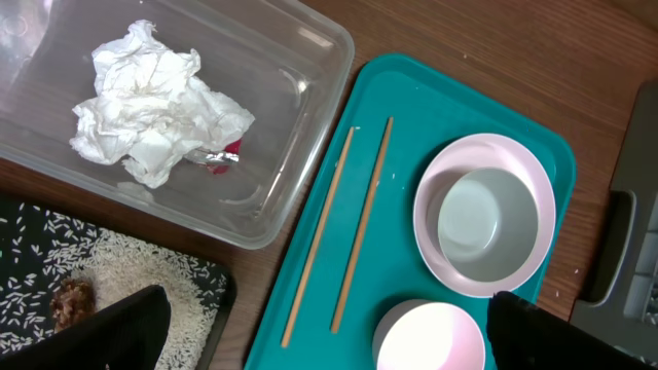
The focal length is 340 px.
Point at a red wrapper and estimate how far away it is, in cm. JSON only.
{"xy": [228, 152], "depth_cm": 29.3}
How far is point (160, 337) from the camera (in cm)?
9.2
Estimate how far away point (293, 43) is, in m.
0.33
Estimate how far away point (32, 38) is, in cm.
29.7
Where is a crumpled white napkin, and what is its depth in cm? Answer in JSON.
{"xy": [155, 103], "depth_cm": 27.0}
